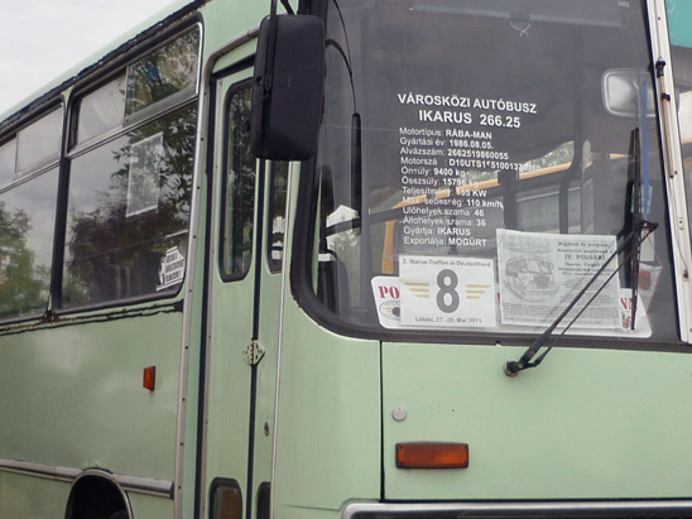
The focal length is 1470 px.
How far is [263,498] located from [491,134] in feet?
4.55

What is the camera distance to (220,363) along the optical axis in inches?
206

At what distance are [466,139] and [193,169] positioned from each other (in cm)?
138

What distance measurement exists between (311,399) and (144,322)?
166 cm

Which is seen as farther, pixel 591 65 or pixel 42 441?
pixel 42 441

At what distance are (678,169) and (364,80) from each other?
3.61 ft

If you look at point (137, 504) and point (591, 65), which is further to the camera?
point (137, 504)

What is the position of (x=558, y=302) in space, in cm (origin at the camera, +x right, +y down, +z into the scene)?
(67, 14, 462)

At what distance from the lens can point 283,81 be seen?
440 cm

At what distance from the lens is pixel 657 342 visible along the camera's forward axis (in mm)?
4715

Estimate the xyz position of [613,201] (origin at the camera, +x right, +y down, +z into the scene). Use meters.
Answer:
(0.88, -0.19, 4.80)

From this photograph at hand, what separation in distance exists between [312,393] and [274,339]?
35cm

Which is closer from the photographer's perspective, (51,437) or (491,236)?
(491,236)

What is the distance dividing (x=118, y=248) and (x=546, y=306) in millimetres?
2517

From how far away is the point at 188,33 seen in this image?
5953 millimetres

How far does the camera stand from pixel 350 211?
4.57 meters

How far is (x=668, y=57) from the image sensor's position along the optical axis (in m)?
4.98

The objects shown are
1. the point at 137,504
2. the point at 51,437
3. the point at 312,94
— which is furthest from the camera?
the point at 51,437

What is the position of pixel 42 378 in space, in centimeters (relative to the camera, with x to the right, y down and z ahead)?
(-149, 58, 725)

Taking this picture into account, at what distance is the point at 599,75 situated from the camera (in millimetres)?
4907

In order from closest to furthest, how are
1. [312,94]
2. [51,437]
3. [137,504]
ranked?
[312,94], [137,504], [51,437]

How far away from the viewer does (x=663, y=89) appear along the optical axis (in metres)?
4.94

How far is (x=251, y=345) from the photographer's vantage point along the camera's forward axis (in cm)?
495
